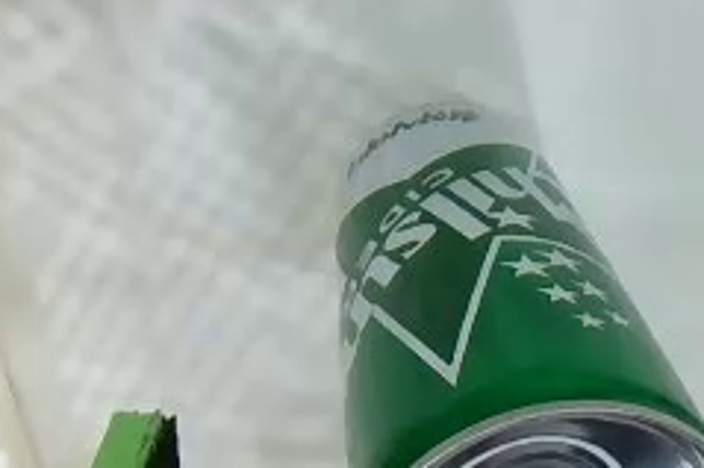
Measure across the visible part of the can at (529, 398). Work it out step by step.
Real span: about 4.7 cm
Opposite edges: (347, 414), (681, 386)
Span in pixels = sqrt((681 - 347)^2 + (414 - 386)^2) = 335 px
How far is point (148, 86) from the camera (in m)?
0.23
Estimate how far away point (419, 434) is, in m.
0.13
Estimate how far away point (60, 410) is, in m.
0.26
